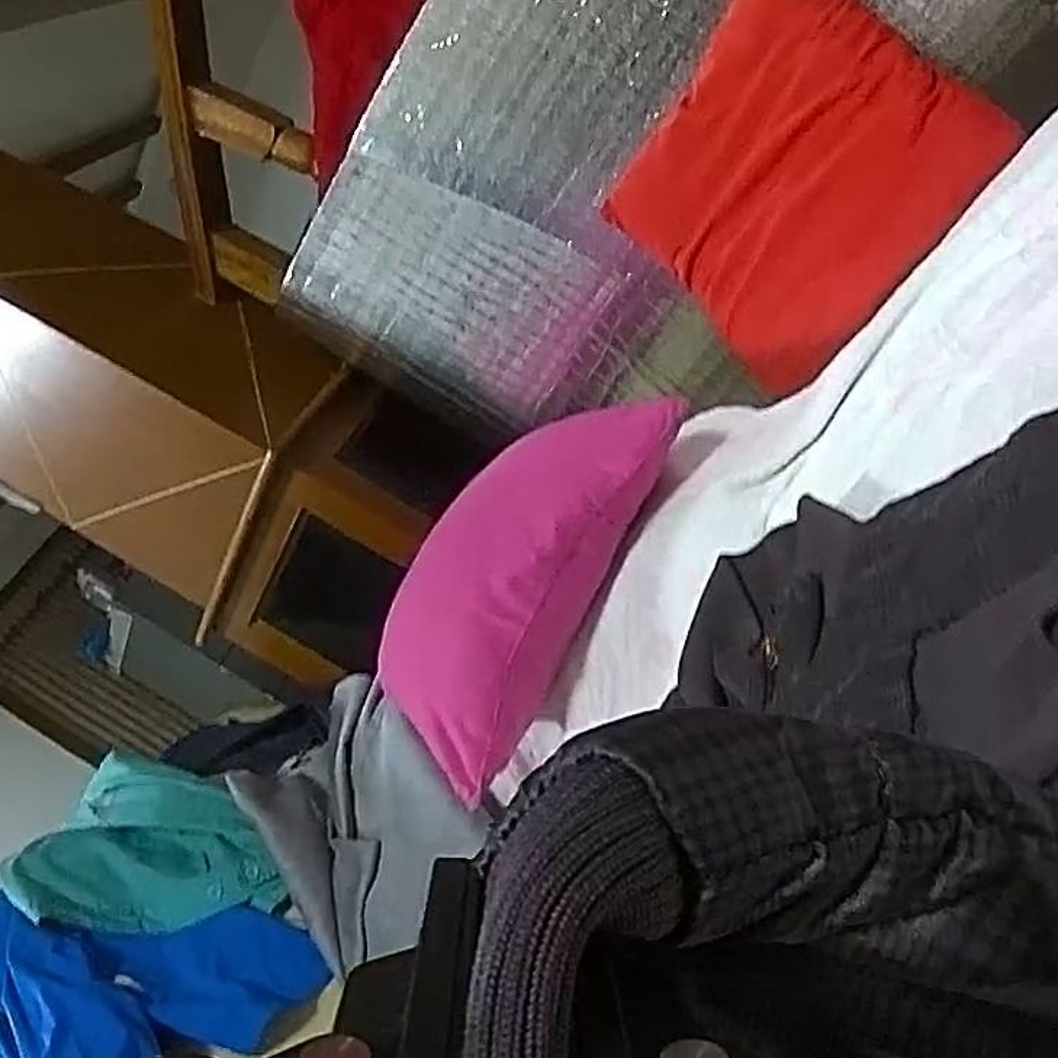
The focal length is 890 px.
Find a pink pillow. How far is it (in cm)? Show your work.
Pixel: (511, 566)
Edges: (421, 737), (592, 410)
Span in pixels = sqrt((592 - 421)^2 + (737 - 410)^2) = 369 px
Actual span: about 33.5 cm
Distance = focal length * actual span / span in pixels = 890 * 33.5 / 369 = 80.8 cm
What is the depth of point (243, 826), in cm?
104.4
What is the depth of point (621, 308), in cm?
105.6
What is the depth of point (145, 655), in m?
3.764
